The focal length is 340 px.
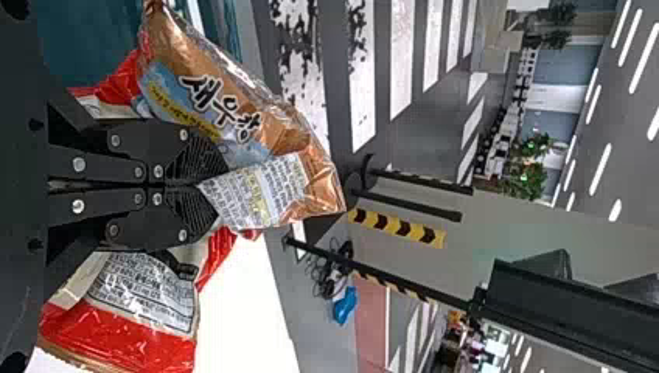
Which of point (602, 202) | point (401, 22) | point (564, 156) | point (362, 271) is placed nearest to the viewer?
point (362, 271)

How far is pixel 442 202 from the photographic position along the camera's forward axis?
2.848 meters

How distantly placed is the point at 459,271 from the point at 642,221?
3.654m

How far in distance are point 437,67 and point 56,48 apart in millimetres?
4307

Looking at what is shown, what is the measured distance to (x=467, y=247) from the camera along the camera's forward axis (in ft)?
7.787

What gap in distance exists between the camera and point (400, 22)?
2887 mm

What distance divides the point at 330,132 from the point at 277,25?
0.827 meters

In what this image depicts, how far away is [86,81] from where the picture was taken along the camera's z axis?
0.378 metres

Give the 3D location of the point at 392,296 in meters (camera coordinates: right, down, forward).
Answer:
(0.866, 1.537, 4.646)

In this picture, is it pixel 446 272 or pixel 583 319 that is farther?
pixel 446 272

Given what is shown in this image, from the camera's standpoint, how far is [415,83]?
3.559m

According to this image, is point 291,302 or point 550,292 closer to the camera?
point 550,292

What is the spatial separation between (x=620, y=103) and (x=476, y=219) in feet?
22.338

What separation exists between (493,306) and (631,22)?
10.227 metres

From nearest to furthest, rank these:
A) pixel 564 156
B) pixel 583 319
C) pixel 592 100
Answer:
pixel 583 319
pixel 592 100
pixel 564 156

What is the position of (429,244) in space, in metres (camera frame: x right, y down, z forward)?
(0.743, 0.445, 2.501)

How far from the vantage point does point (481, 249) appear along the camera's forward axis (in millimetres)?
2346

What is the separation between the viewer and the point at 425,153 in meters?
4.490

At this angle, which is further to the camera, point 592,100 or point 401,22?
point 592,100

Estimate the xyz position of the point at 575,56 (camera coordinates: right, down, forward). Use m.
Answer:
(8.315, -4.340, 11.277)

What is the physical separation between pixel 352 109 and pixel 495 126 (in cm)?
939.3

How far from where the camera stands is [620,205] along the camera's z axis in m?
5.278

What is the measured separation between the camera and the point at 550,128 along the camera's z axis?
1234.7 centimetres
